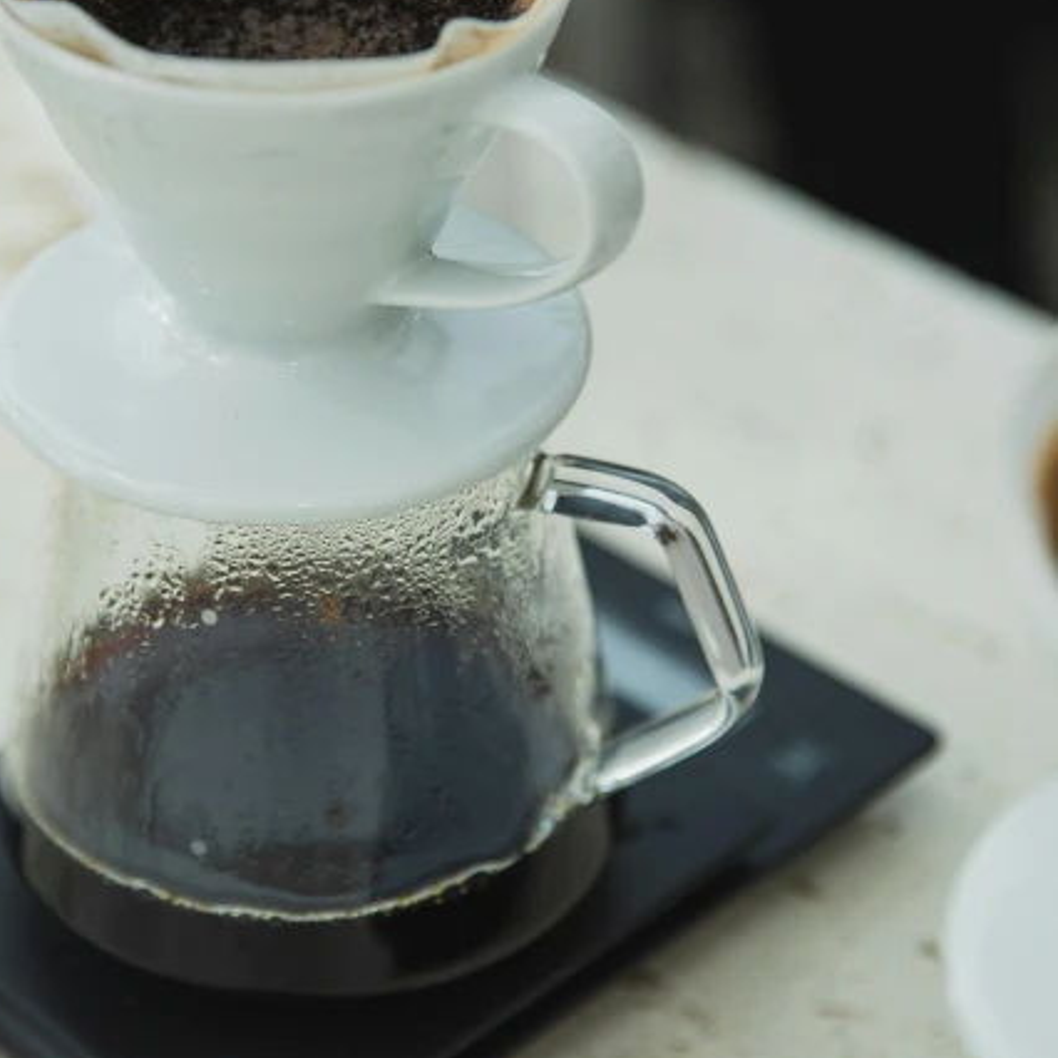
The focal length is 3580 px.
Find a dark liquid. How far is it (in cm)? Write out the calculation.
Location: (301, 803)
Edges: (28, 788), (604, 823)
Span in pixels = sqrt((604 - 28)**2 + (823 - 788)**2) = 577 px
Real span ~ 11.2 cm
Depth = focal length * real span / span in pixels = 3580 * 11.2 / 577 = 69.5 cm
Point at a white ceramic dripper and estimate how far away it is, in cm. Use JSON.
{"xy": [291, 170], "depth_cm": 60.5}
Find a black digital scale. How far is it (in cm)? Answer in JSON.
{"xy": [348, 1051], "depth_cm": 69.7}
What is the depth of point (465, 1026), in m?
0.702
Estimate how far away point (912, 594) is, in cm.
88.4
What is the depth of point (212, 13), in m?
0.668
